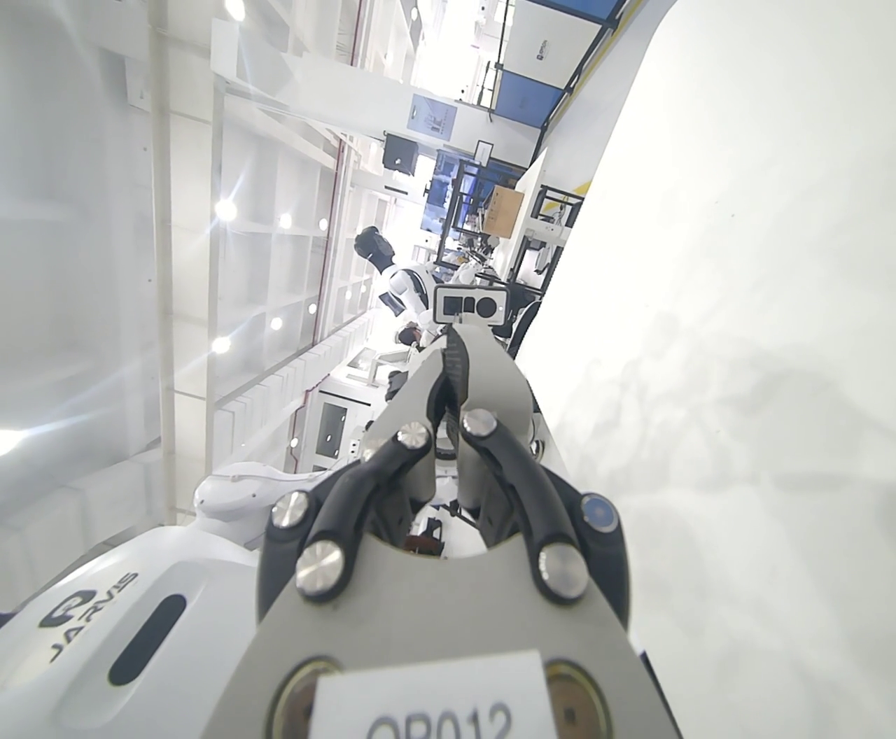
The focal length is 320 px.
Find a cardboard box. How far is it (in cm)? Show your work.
Position in the image: (505, 201)
Edges: (496, 235), (508, 189)
Apparent size = √((508 - 496)² + (235 - 189)²) = 48 px
True size ≈ 22.4 cm
Depth = focal length · true size / apparent size = 320 · 22.4 / 48 = 149.3 cm
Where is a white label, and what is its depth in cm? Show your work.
Position in the image: (495, 696)
Edges: (315, 694), (547, 694)
Apparent size = 547 - 315 = 232 px
True size ≈ 3.2 cm
Depth = focal length · true size / apparent size = 320 · 3.2 / 232 = 4.4 cm
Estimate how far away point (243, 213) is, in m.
3.707
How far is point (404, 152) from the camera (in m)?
3.999
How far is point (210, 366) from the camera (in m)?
3.324
